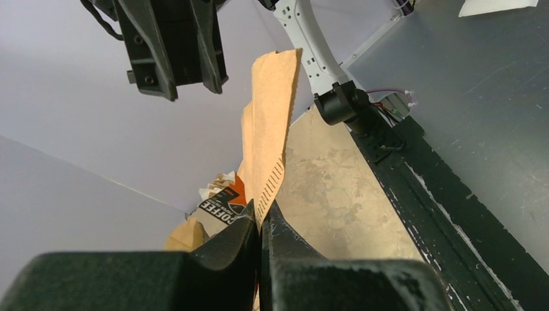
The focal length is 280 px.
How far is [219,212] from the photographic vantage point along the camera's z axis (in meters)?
0.764

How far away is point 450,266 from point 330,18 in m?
0.640

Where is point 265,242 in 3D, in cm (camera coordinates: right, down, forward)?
(-0.4, 2.7, 9.0)

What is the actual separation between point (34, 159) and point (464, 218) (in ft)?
3.587

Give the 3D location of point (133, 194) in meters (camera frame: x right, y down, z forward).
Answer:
(-0.529, 0.130, 1.009)

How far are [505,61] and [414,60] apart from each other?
18.3 cm

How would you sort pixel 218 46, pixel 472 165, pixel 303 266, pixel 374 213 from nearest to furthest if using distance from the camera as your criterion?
pixel 303 266, pixel 218 46, pixel 472 165, pixel 374 213

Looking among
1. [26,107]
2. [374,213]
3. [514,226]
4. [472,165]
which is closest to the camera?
[514,226]

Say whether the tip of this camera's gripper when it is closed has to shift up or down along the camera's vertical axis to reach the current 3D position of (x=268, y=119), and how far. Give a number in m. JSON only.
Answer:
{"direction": "up", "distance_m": 0.040}

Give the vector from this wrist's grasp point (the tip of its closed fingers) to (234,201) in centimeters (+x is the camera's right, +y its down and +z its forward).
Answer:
(-10.8, 8.6, 57.3)

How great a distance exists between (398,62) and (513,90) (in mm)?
267

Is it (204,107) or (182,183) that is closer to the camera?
(204,107)

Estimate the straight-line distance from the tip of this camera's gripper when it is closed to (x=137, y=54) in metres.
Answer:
0.159

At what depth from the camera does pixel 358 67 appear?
2.513 ft

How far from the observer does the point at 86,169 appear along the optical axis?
3.039ft

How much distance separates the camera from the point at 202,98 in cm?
83.0

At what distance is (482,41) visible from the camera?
52.4 centimetres

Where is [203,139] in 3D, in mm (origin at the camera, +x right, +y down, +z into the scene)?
(-250, -62, 927)

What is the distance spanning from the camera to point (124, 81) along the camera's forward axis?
762mm

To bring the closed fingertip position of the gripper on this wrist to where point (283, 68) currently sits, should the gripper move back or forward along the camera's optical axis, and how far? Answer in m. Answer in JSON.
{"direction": "back", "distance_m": 0.049}

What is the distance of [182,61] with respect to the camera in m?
0.230

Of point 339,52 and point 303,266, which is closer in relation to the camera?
point 303,266

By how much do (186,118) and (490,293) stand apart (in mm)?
814

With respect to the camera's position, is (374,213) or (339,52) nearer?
(374,213)

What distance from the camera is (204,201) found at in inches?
29.07

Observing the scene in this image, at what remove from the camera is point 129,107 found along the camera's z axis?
2.672 ft

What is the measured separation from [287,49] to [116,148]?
0.627 metres
